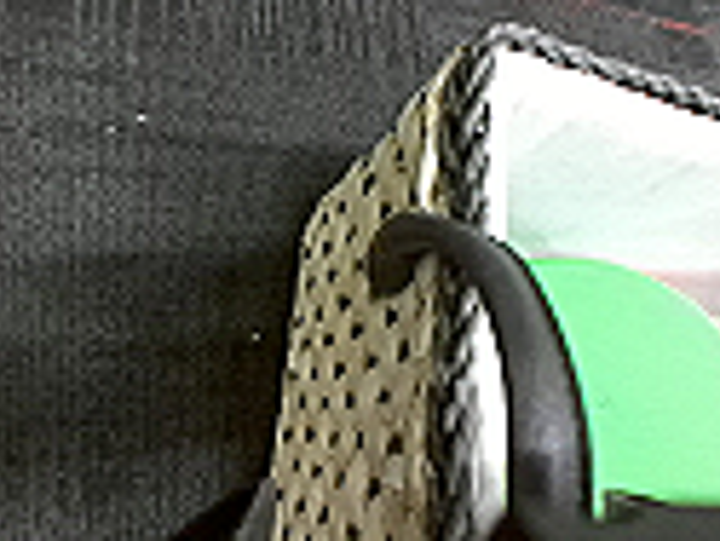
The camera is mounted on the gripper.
the floor at (77,290) distance to camera	10.1 in
nearer item, the spot at pixel (411,244) vs the basket at (365,376)	the spot at pixel (411,244)
the spot at pixel (169,319) camera distance	10.7 in
